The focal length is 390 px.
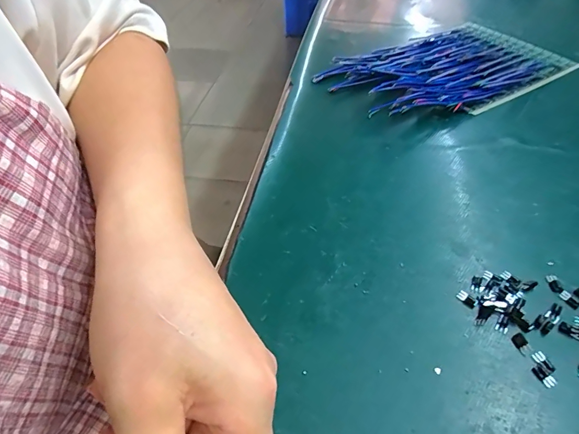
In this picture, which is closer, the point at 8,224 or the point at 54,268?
the point at 8,224

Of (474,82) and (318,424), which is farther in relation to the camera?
(474,82)

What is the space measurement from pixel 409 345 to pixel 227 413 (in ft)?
0.405

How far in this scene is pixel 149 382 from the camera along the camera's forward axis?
142mm

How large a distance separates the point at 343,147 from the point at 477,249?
149mm

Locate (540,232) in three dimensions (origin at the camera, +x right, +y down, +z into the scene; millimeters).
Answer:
(187, 11, 289)

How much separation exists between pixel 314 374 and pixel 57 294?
14.2 centimetres

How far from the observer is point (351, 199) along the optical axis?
1.031 feet

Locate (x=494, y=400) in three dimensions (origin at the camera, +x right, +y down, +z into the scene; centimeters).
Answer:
(10.8, 9.7, 20.4)

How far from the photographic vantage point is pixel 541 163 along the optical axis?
0.343 metres

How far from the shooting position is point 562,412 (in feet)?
0.661

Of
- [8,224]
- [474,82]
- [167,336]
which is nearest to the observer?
[167,336]

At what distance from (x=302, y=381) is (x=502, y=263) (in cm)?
16.1

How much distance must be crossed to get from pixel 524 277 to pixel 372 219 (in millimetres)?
108

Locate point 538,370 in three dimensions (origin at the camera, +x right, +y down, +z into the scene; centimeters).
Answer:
(13.9, 8.5, 21.5)

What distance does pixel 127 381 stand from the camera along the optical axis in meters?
0.141

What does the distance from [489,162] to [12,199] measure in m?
0.352

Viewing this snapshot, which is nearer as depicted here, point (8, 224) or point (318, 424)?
point (8, 224)

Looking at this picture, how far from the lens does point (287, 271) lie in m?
0.264

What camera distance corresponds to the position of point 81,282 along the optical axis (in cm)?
21.9

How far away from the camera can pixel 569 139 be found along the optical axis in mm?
365

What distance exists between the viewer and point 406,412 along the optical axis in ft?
0.662

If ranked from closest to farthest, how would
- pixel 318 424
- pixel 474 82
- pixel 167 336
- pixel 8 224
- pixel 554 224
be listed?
pixel 167 336
pixel 8 224
pixel 318 424
pixel 554 224
pixel 474 82
